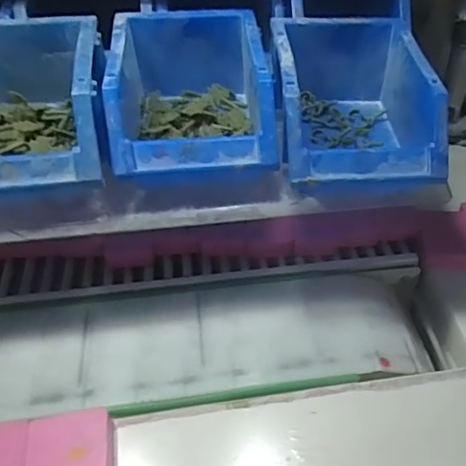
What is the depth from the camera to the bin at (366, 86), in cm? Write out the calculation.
Opposite edges: (281, 102), (446, 102)
Physical size parallel to the image plane ~ 14.0 cm
Size in pixels = 446 - 281 = 165 px
Focal length ~ 540 px
Distance = focal length * physical size / size in pixels = 540 * 14.0 / 165 = 45.8 cm
